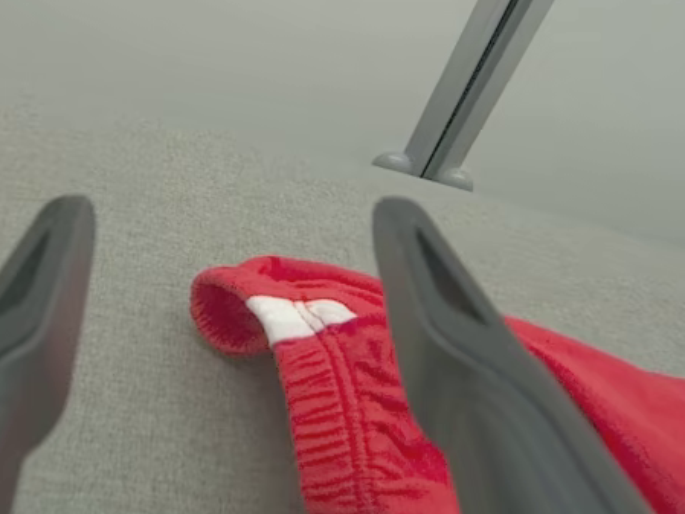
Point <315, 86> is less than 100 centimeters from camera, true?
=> Yes
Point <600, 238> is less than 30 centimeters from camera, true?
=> No
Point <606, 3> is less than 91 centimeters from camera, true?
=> Yes
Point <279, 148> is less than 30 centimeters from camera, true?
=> No
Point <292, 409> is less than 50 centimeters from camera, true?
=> Yes
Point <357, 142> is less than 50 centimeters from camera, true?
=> No
